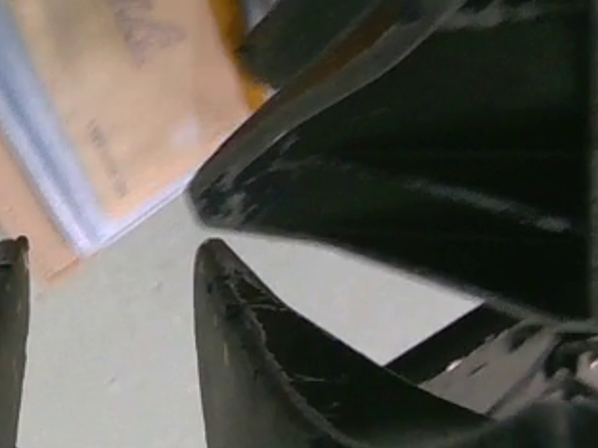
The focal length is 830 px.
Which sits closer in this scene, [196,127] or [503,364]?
[196,127]

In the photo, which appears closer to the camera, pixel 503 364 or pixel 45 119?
pixel 45 119

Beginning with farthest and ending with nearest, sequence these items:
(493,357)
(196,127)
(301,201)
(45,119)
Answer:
(493,357)
(196,127)
(45,119)
(301,201)

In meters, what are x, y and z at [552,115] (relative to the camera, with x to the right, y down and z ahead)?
(0.039, -0.017, 0.140)

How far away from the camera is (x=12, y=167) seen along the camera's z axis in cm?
19.2

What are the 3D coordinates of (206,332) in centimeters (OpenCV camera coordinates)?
(-1.5, 1.6, 12.6)

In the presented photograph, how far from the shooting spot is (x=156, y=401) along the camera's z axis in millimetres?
267

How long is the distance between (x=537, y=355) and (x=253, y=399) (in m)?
0.331

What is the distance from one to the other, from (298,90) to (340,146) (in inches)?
0.55

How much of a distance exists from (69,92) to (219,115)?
0.142 ft

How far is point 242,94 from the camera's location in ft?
0.720

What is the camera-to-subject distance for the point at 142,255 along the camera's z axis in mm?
233

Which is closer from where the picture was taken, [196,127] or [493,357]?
[196,127]

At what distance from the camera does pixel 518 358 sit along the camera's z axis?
392mm

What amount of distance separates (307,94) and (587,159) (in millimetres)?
44

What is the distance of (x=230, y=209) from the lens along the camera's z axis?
0.174 metres

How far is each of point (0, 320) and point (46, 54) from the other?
0.094 meters

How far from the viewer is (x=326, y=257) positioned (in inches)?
11.19

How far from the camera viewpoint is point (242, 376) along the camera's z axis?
0.093 m

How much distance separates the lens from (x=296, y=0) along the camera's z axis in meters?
0.192

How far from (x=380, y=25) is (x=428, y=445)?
9.4cm

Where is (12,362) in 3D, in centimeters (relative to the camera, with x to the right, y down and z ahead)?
(-4.3, 2.1, 11.9)

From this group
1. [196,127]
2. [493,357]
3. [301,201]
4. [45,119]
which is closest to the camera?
[301,201]
